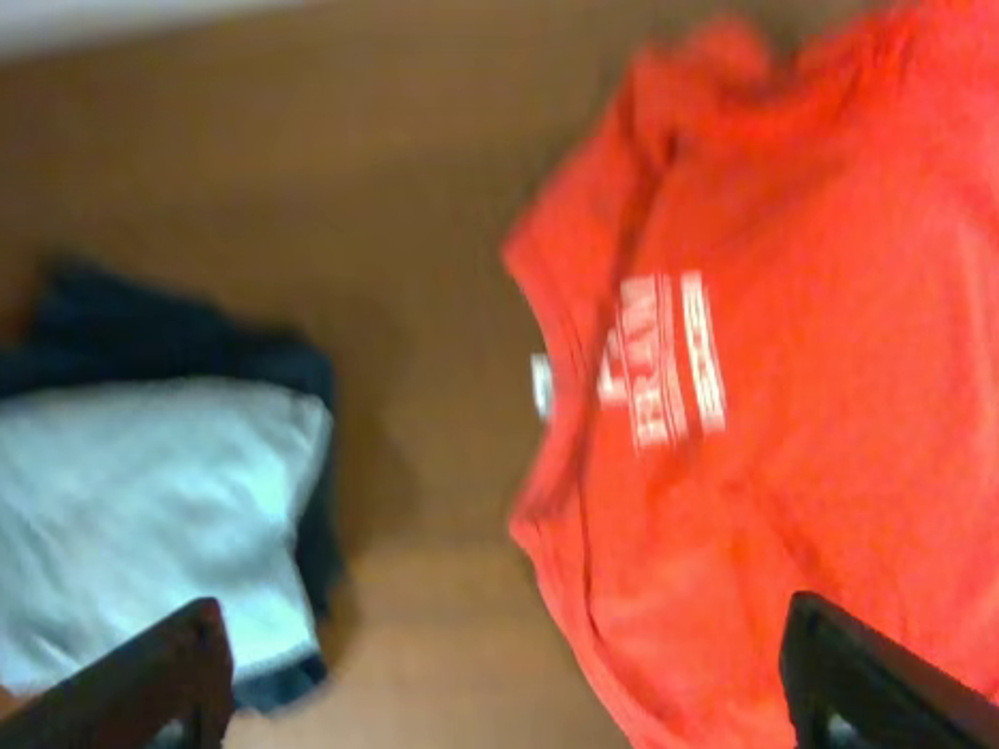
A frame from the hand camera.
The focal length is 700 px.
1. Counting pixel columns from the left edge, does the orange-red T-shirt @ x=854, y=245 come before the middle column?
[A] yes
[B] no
B
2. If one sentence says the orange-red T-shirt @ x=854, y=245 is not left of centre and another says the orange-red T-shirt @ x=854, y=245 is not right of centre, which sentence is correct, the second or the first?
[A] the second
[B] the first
B
